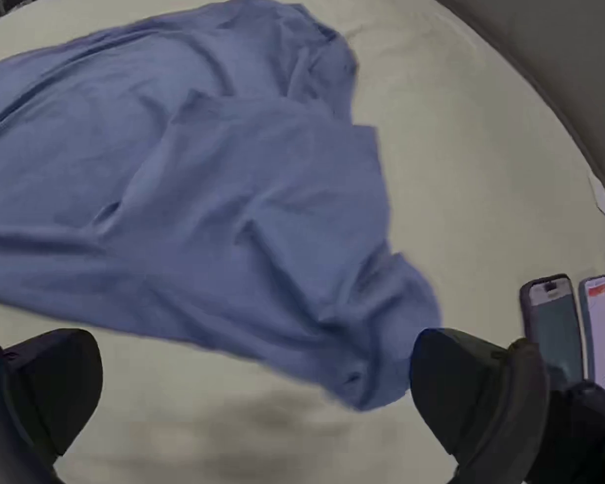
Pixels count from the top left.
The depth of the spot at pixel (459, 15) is 552 millimetres.
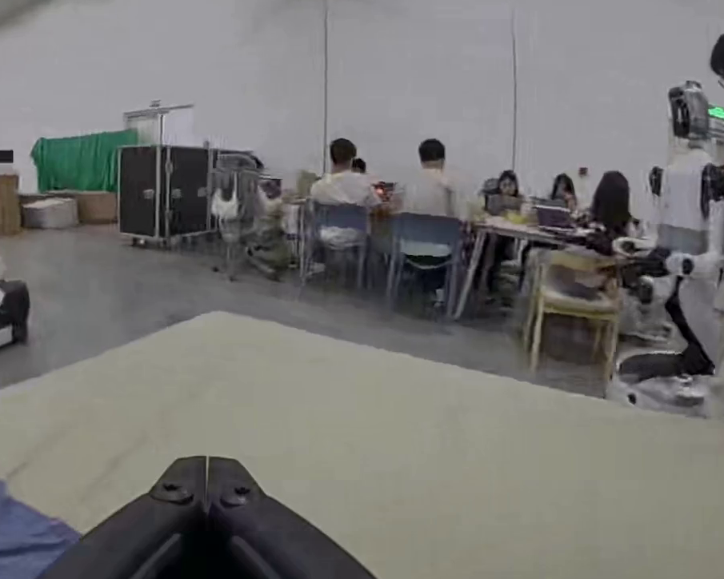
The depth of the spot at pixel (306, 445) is 843 millimetres.
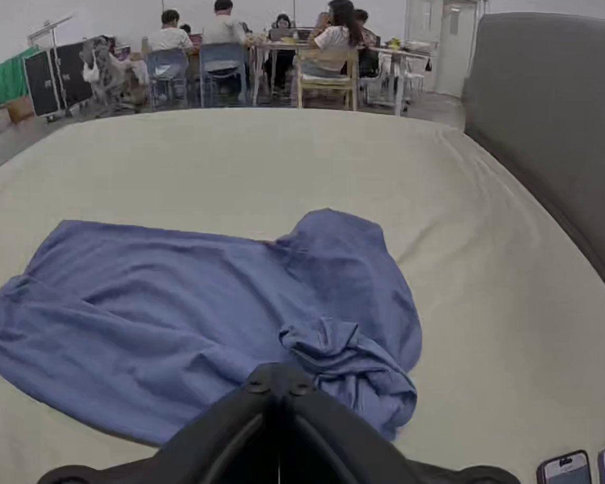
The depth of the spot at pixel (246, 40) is 2639 millimetres.
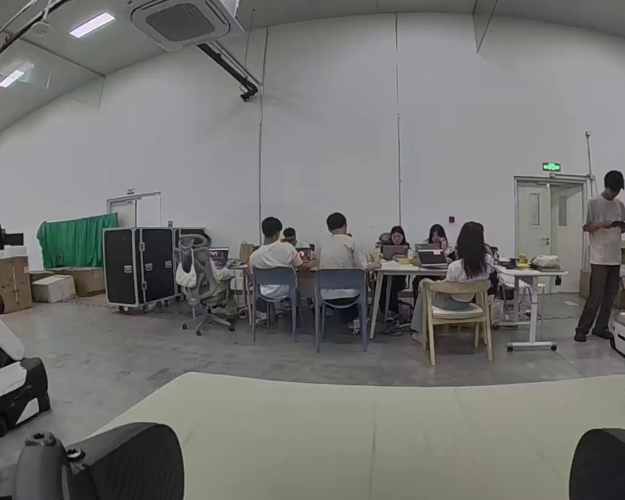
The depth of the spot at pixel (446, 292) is 2634 millimetres.
